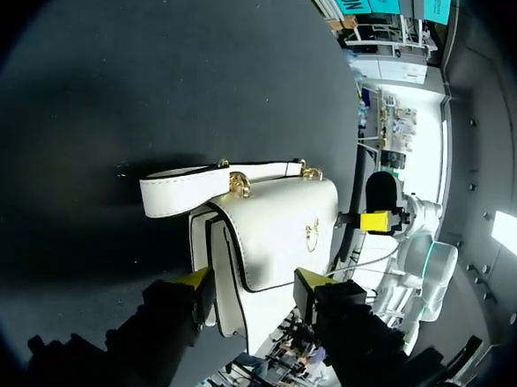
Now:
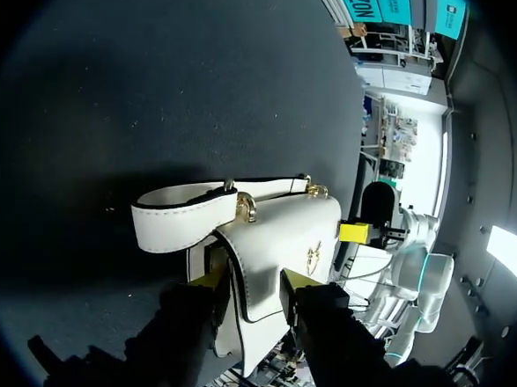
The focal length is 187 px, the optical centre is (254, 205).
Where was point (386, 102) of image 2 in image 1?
[383, 93]
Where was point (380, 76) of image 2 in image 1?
[376, 68]
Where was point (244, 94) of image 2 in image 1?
[236, 86]
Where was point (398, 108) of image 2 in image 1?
[396, 99]
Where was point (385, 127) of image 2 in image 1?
[384, 119]
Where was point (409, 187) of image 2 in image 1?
[412, 177]
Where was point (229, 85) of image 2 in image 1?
[222, 79]
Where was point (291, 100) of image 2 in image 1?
[283, 91]
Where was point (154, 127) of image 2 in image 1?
[155, 117]
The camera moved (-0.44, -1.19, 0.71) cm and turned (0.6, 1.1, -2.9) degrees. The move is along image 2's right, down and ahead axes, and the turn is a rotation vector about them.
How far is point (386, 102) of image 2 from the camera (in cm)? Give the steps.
Same point in image 1: (383, 93)
Lens distortion: too large to triangulate
Depth: about 337.3 cm
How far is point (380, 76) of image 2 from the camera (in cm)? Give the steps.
Same point in image 1: (376, 68)
Lens distortion: too large to triangulate
Depth: about 251.4 cm
